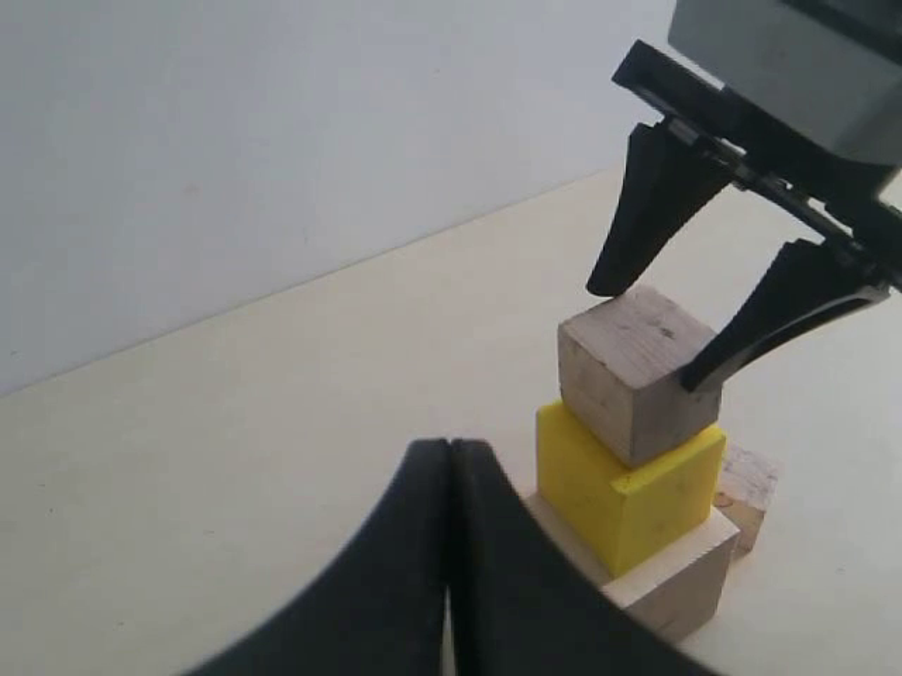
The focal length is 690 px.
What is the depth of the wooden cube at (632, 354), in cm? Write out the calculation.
Real size: about 6.8 cm
Edge pixels: (605, 303), (679, 444)
Size in the image = sqrt((679 - 605)^2 + (444 - 303)^2) = 159 px
Distance = focal length * real size / size in the image = 690 * 6.8 / 159 = 29.5 cm
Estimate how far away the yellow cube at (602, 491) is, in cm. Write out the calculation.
Real size: about 8.3 cm
Edge pixels: (537, 481), (709, 508)
Size in the image = sqrt((709 - 537)^2 + (508 - 481)^2) = 174 px
Distance = focal length * real size / size in the image = 690 * 8.3 / 174 = 32.9 cm
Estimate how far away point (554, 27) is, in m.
0.690
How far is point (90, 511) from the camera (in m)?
0.489
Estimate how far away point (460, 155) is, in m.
0.711
